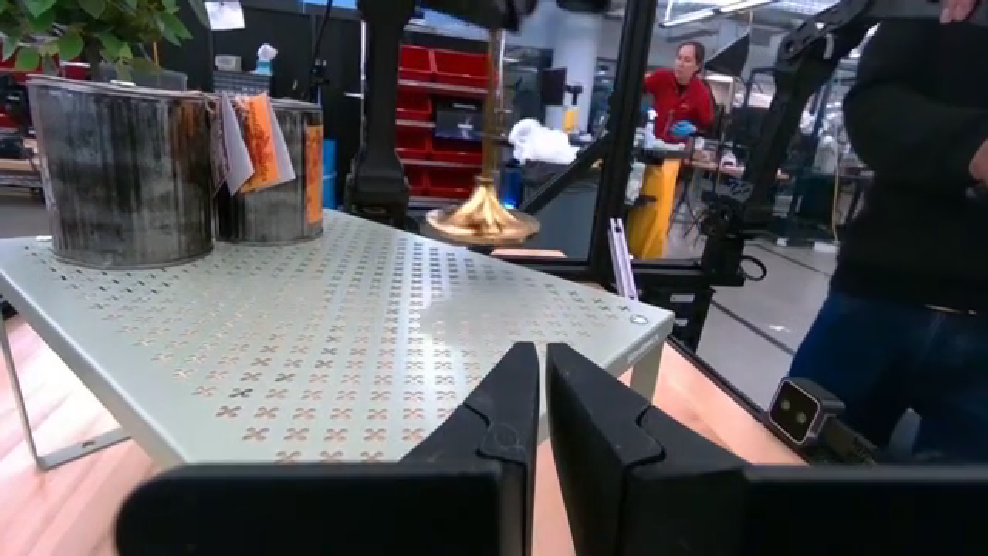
Relative to the gripper, the silver tin can located at (121,133) is on the left.
Keeping the gripper fixed, to line up with it the orange tag located at (258,133) would have to be pushed in this view to the right.
Gripper direction (vertical, image) to get closer to the silver tin can located at (121,133): up.
